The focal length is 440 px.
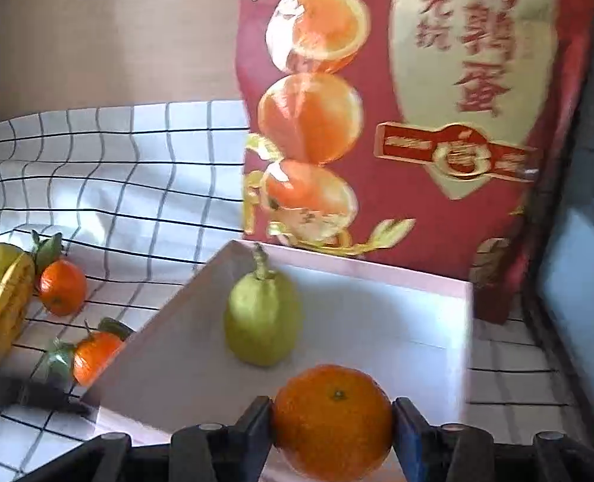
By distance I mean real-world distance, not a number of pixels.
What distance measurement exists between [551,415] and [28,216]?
22.53 inches

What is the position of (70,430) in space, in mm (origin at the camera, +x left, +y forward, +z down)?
(164, 263, 127)

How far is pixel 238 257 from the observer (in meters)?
0.36

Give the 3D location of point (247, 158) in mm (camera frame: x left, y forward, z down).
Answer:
(43, 380, -72)

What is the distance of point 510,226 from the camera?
30.9 cm

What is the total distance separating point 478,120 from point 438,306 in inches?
5.62

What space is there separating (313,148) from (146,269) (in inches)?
8.53

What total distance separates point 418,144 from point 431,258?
0.09 m

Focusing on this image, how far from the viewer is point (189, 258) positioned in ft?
1.43

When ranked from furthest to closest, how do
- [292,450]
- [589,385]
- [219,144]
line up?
[219,144] → [589,385] → [292,450]

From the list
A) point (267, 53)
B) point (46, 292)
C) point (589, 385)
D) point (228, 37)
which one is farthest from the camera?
point (228, 37)

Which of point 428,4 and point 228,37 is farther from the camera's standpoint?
point 228,37

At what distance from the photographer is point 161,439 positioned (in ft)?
0.63

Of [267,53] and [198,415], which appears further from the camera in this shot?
[267,53]

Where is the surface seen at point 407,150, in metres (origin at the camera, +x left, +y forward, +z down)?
(-0.077, 0.306, -0.066)

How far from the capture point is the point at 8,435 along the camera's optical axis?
25.3cm

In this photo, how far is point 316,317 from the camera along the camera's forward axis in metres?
0.36

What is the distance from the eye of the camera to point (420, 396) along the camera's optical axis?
29.6 cm

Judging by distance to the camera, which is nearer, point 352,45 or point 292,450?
point 292,450

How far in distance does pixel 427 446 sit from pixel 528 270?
32.0 cm

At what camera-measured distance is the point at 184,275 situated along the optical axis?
436 mm

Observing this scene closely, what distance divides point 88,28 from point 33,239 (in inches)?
9.56

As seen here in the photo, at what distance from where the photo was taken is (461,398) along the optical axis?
8.48 inches
